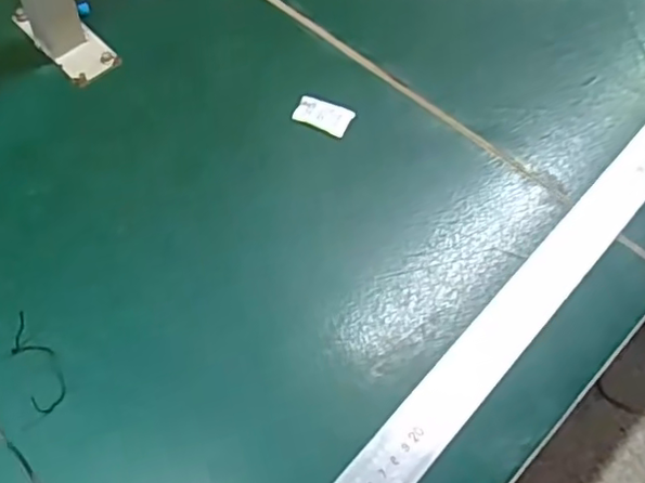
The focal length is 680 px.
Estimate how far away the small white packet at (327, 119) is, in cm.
49.6
